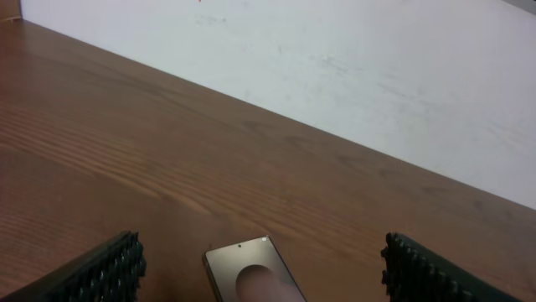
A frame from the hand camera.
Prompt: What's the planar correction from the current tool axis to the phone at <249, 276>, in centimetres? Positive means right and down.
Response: -2, 15

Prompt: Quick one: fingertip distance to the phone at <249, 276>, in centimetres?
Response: 18

